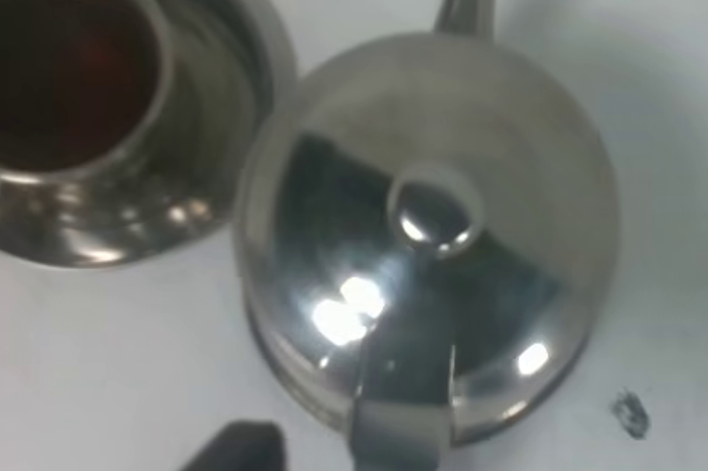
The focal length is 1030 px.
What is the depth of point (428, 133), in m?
0.19
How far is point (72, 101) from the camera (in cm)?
25.4
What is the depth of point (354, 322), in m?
0.18
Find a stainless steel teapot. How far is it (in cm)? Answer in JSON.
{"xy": [426, 211], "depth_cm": 17.8}
